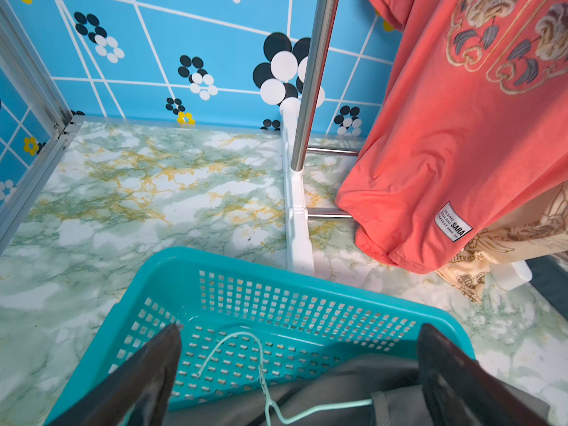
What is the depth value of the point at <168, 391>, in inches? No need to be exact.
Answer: 4
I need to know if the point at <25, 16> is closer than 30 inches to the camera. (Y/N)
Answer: Y.
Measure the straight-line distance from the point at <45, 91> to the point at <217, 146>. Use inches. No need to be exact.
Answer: 12
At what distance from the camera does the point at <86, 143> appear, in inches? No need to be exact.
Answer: 18
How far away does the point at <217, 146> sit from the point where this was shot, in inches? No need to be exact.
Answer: 20
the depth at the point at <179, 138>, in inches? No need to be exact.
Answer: 19
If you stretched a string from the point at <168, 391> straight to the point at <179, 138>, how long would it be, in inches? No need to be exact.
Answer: 19
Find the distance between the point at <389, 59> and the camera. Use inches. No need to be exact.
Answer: 19
